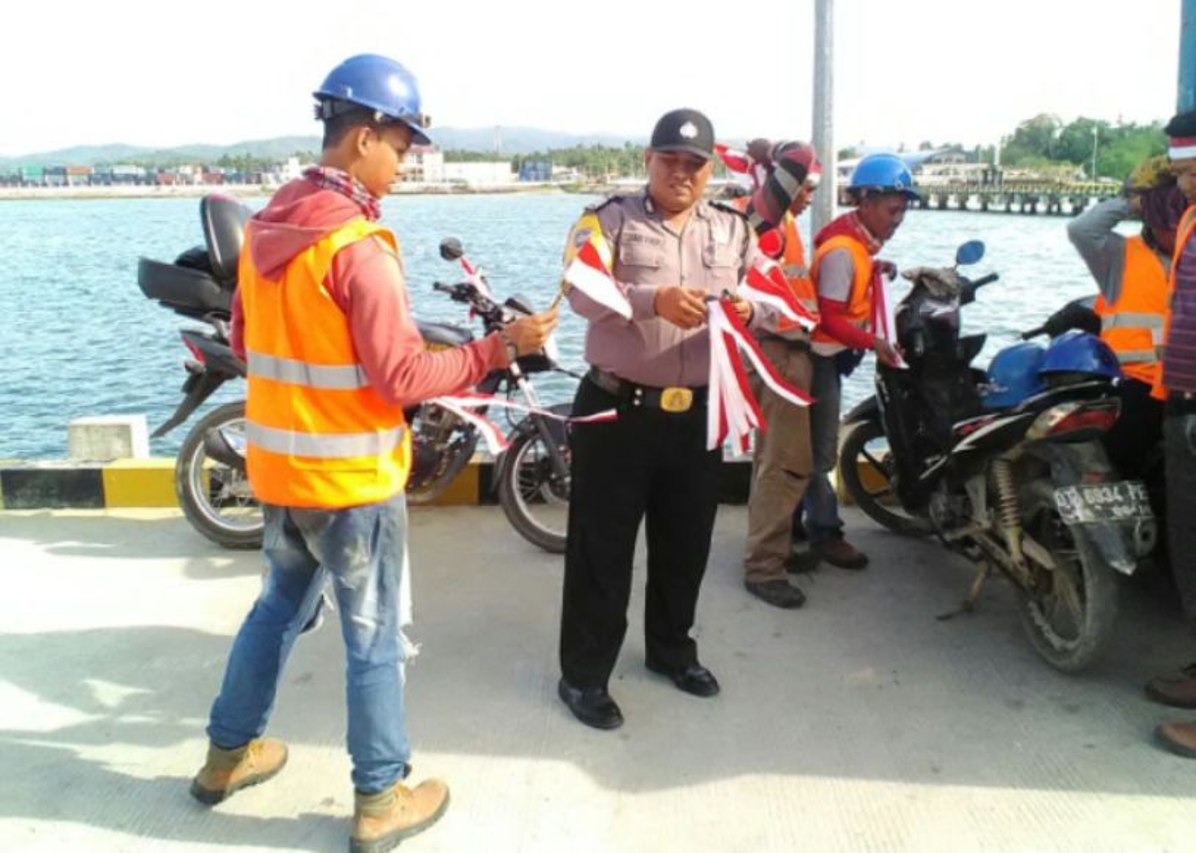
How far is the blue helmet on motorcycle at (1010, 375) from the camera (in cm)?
374.6
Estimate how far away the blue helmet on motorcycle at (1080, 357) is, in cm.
349.0
